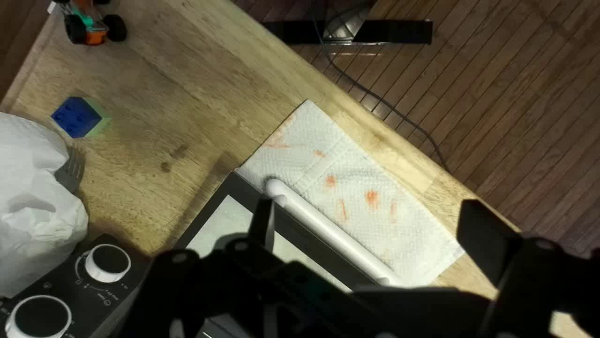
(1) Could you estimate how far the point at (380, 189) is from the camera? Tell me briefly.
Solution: 0.416 metres, roughly.
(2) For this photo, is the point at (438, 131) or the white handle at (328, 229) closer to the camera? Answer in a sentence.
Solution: The white handle at (328, 229) is closest.
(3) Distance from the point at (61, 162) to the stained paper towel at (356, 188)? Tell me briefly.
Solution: About 0.352 metres apart.
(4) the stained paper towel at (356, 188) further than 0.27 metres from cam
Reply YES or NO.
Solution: YES
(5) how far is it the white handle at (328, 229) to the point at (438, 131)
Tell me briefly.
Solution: Best guess: 0.935 metres.
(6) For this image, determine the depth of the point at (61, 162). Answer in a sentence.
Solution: I'd estimate 0.408 metres.
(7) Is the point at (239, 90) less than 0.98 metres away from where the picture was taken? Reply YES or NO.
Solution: YES
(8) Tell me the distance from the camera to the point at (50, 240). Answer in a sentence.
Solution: It's 0.401 metres away.
